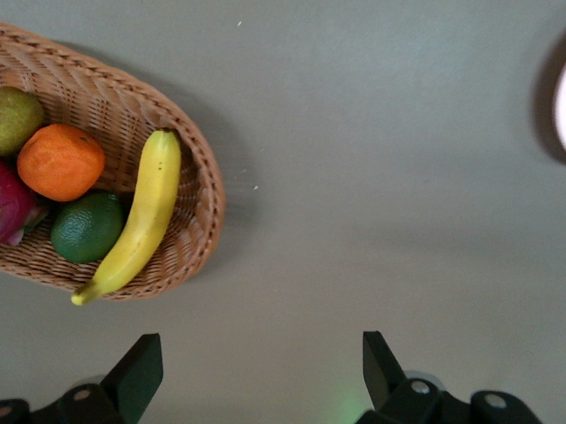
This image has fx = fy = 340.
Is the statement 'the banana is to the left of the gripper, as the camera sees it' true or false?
true
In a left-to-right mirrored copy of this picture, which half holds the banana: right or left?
right
